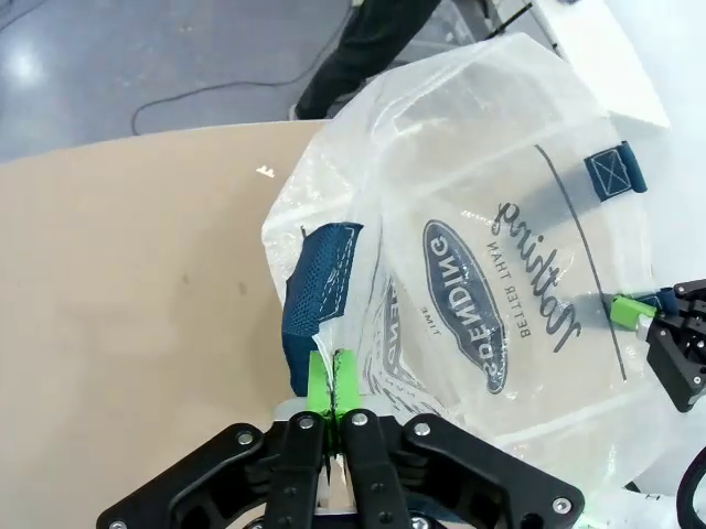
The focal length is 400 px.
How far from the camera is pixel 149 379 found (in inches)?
13.72

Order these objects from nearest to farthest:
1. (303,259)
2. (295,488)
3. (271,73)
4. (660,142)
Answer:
(295,488), (303,259), (660,142), (271,73)

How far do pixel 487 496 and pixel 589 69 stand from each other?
1.102 m

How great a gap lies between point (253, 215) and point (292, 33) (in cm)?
153.2

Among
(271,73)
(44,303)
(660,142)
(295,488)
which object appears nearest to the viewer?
(295,488)

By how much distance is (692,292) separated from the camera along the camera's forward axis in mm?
223

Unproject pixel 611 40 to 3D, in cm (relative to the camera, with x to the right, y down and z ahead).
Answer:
(85.3, -75.8, 96.0)

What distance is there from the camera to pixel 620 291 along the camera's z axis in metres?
0.253

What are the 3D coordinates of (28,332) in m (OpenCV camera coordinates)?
(-0.330, 0.063, 0.307)

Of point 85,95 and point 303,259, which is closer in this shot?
point 303,259

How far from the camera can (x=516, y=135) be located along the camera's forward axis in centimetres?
25.1

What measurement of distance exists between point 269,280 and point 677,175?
1.427m

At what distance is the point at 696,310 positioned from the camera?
211 mm

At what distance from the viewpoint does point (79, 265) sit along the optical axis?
343 millimetres

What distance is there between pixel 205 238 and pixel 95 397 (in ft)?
0.662

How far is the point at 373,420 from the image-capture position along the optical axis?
0.339 ft

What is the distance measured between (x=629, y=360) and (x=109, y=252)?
0.488m

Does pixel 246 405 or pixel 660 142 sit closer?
pixel 246 405

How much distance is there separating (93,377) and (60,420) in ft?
0.203

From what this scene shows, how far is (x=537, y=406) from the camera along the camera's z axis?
0.306 metres

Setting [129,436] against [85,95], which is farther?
[85,95]

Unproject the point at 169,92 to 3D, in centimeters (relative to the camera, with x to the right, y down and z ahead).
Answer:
(-70.4, -68.4, 132.0)

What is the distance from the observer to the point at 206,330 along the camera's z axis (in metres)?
0.380
